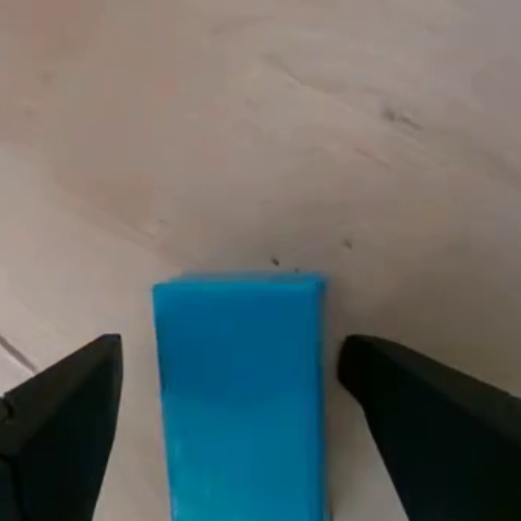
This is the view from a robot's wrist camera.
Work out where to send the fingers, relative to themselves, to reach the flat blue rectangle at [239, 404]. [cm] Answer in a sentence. Reaching the flat blue rectangle at [239, 404] means the fingers travel 0.3 cm left, 0.0 cm down and 1.8 cm back.
